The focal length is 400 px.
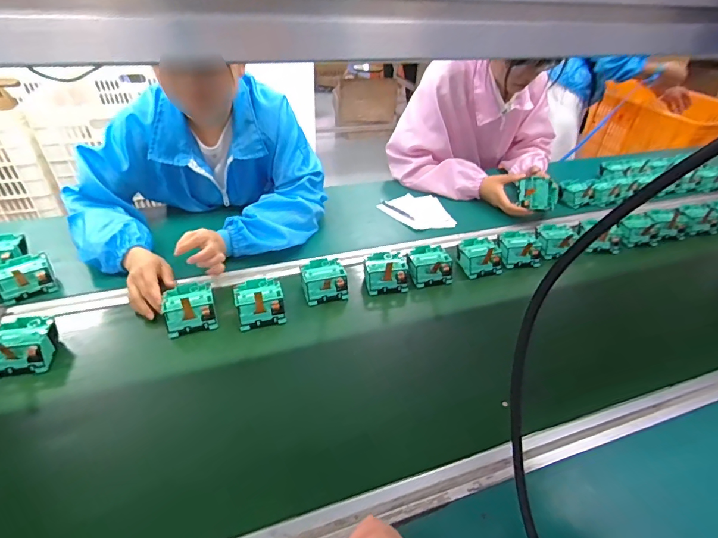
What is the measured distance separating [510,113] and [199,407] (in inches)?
38.24

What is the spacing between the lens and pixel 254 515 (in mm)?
554

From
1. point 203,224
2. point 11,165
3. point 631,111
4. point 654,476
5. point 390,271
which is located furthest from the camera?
point 631,111

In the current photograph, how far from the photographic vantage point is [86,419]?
525 millimetres

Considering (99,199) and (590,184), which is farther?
(590,184)

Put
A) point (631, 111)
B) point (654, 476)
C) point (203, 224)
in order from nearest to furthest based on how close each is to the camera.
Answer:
point (654, 476) → point (203, 224) → point (631, 111)

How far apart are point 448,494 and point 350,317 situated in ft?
1.006

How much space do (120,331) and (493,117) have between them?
943mm

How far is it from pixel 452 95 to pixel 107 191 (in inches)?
31.47

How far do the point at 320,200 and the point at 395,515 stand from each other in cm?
58.8

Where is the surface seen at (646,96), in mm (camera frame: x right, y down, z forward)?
(1028, -617, 1430)

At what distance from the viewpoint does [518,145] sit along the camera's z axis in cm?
113.3

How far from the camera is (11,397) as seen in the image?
516 millimetres

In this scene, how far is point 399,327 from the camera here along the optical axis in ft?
2.165

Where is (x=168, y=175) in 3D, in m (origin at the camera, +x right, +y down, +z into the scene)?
(-0.389, -0.190, 0.814)

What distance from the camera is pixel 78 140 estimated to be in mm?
1311

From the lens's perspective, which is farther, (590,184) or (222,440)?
(590,184)

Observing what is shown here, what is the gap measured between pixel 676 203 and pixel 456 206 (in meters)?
0.510

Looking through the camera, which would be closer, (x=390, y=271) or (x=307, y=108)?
(x=390, y=271)

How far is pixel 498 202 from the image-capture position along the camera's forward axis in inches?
35.90

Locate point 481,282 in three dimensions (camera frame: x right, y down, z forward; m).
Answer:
(0.228, 0.026, 0.740)

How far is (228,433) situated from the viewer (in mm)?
580

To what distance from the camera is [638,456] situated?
520 mm
